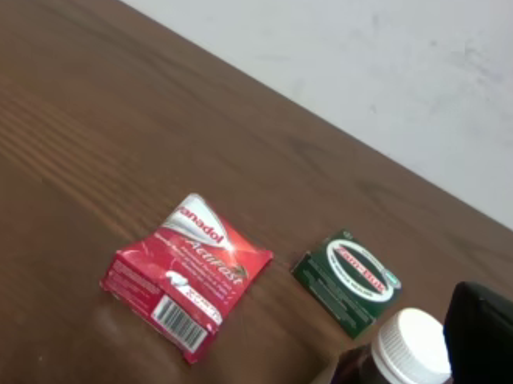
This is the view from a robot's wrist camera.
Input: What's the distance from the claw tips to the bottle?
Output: 6 inches.
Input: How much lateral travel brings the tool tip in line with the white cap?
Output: 3 inches right.
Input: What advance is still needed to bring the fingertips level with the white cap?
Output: 3 inches.
